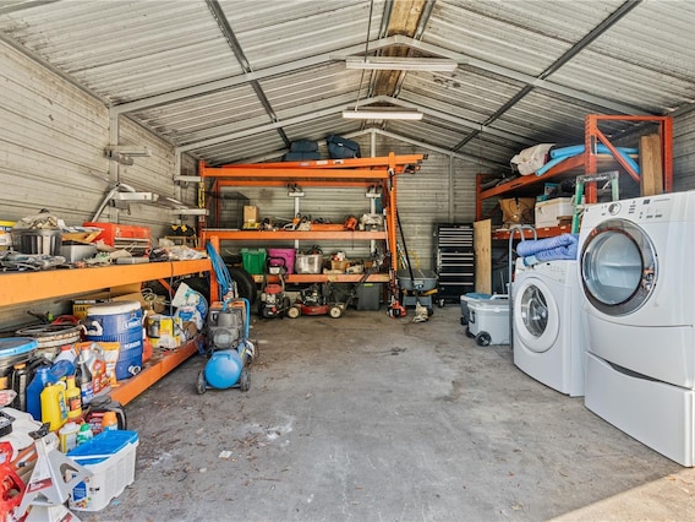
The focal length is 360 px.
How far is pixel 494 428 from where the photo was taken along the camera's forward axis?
7.66 feet

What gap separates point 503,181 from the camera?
22.6 ft

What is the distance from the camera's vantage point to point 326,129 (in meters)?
7.14

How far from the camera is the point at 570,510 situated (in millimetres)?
1590

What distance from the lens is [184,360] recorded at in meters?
3.62

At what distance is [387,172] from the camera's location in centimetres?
630

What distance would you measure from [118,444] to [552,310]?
300 cm

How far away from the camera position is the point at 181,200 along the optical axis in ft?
20.6

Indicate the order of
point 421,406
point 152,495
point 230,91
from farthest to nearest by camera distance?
1. point 230,91
2. point 421,406
3. point 152,495

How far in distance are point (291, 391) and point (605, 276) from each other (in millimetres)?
2522

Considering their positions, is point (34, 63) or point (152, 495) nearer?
point (152, 495)

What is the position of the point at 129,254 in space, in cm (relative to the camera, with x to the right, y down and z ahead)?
(-170, -5, 288)

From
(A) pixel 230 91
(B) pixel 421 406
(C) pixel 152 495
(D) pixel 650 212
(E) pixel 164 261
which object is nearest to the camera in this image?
(C) pixel 152 495

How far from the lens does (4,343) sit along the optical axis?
1.95m

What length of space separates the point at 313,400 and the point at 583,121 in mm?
5392

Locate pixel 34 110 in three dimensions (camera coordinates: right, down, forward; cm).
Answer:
(-263, -126, 312)

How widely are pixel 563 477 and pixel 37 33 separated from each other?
15.1 ft

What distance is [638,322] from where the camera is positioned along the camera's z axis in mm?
2087

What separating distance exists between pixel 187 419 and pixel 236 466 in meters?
0.72

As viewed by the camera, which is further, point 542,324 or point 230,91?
point 230,91

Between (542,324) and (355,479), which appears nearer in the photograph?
(355,479)

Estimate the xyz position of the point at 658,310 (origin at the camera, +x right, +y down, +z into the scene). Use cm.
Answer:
(172, 27, 197)

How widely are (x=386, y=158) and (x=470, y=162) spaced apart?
2693mm
